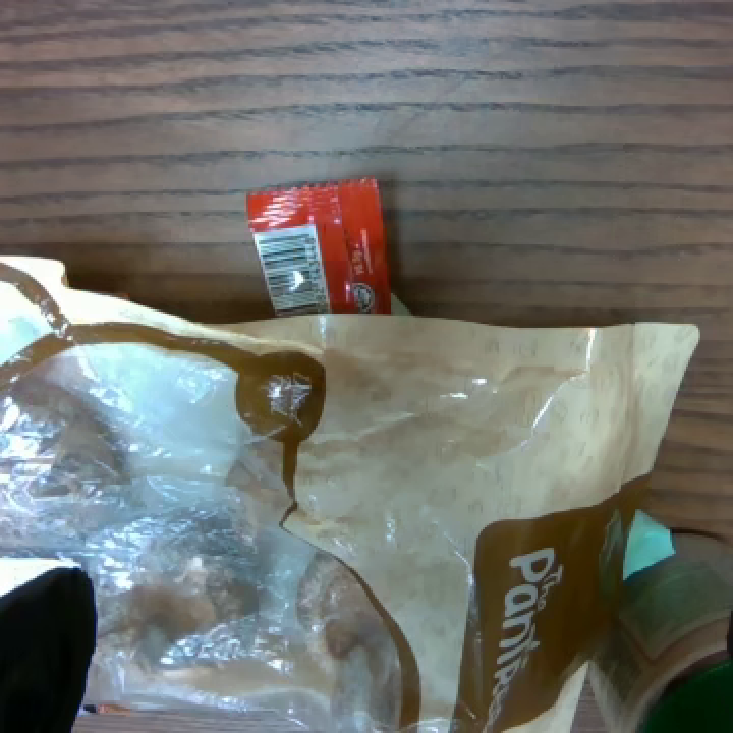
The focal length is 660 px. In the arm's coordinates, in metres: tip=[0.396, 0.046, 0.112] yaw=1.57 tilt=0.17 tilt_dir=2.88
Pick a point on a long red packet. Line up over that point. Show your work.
Long red packet: at (316, 222)
Going straight down, the gripper lands at: (407, 459)
Gap right in the image ≈ -0.022 m
Gap up in the image ≈ 0.050 m
Image right, in the arm's axes = (cos(yaw), sin(yaw)) = (cos(1.57), sin(1.57)) = (0.001, 1.000)
Image up, in the arm's axes = (-sin(yaw), cos(yaw)) = (-1.000, 0.001)
Move = gap right × image right + gap up × image up = -0.022 × (0.001, 1.000) + 0.050 × (-1.000, 0.001) = (-0.050, -0.022) m
Target = tip + move = (0.396, 0.046) + (-0.050, -0.022) = (0.346, 0.024) m
Length of the move = √((-0.050)² + (-0.022)²) = 0.055 m
Lined up to begin with (within 0.02 m)? 0.055 ≥ 0.02, so no
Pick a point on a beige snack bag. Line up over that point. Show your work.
Beige snack bag: at (334, 489)
Going straight down, the gripper lands at: (407, 459)
Gap right in the image ≈ -0.017 m
Gap up in the image ≈ -0.010 m
Image right, in the arm's axes = (cos(yaw), sin(yaw)) = (cos(1.57), sin(1.57)) = (0.001, 1.000)
Image up, in the arm's axes = (-sin(yaw), cos(yaw)) = (-1.000, 0.001)
Move = gap right × image right + gap up × image up = -0.017 × (0.001, 1.000) + (-0.010) × (-1.000, 0.001) = (0.010, -0.017) m
Target = tip + move = (0.396, 0.046) + (0.010, -0.017) = (0.406, 0.029) m
Length of the move = √(0.010² + (-0.017)²) = 0.01972 m
Lined up to begin with (within 0.02 m)? 0.01972 < 0.02, so yes
